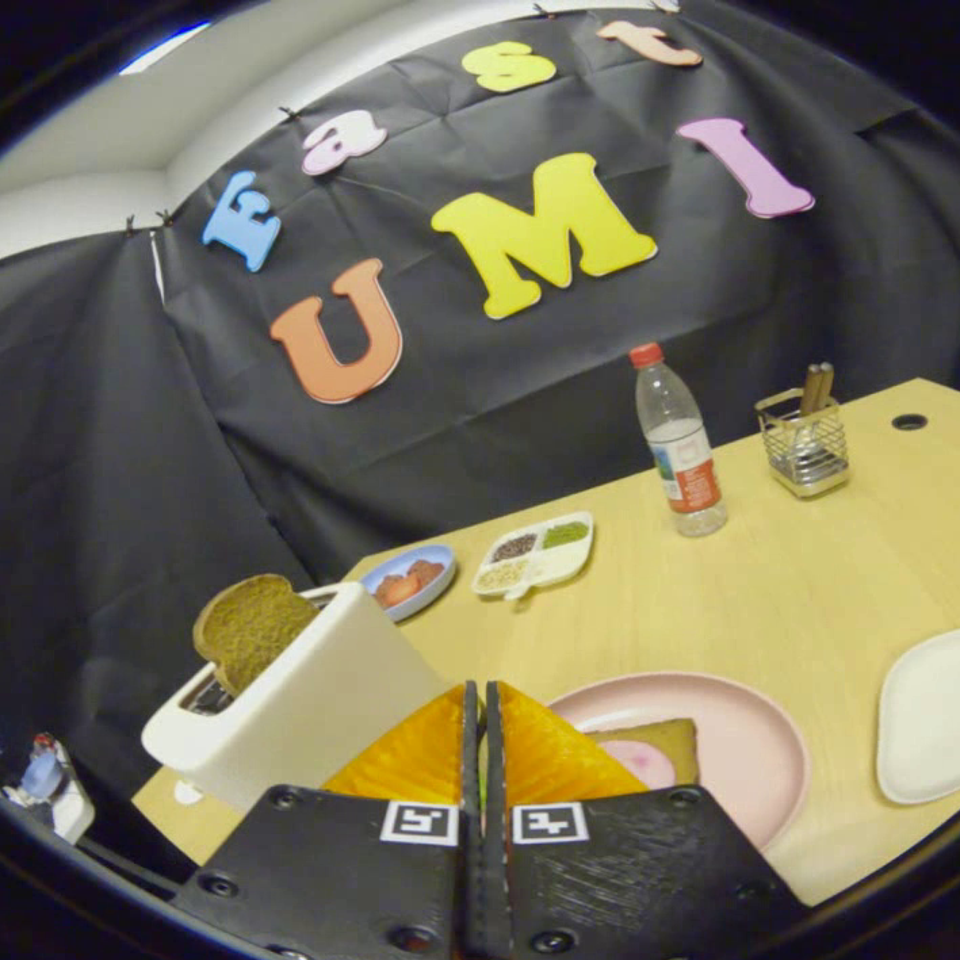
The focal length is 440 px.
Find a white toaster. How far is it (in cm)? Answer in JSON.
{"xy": [298, 704], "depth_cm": 19.4}
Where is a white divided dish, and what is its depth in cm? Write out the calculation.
Location: (535, 551)
Endpoints: (474, 579), (594, 536)
Size in pixels = sqrt((594 - 474)**2 + (579 - 536)**2) = 127 px
True size ~ 17.1 cm
Distance from the camera = focal length * true size / size in pixels = 440 * 17.1 / 127 = 59.2 cm
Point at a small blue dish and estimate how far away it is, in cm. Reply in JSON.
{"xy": [410, 580], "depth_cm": 63.6}
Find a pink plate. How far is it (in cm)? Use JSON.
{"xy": [745, 745], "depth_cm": 18.9}
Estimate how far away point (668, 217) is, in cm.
60.7
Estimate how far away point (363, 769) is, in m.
0.084
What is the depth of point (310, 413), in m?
0.922
